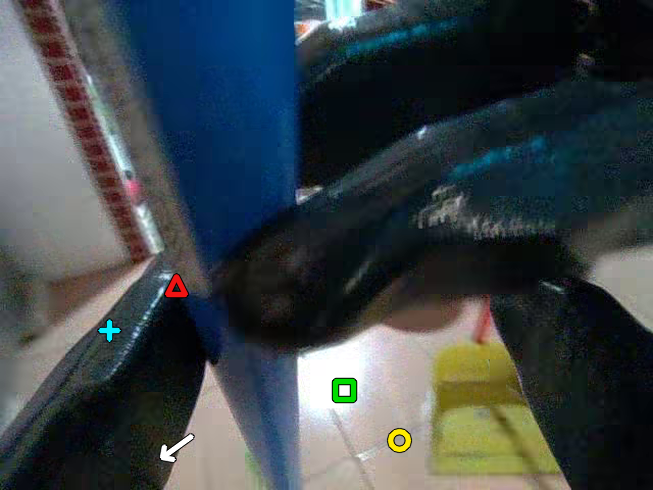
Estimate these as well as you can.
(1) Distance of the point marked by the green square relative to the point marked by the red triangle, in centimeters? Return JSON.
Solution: {"value_cm": 93.7}
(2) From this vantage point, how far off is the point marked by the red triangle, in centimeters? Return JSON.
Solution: {"value_cm": 6.6}
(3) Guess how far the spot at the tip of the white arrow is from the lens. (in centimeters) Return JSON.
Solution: {"value_cm": 6.8}
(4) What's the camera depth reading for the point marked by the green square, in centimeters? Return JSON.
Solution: {"value_cm": 94.2}
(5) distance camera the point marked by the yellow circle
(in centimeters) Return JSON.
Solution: {"value_cm": 86.7}
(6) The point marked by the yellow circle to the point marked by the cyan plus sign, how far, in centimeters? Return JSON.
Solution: {"value_cm": 91.5}
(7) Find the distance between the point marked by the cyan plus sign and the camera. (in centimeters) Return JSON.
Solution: {"value_cm": 6.3}
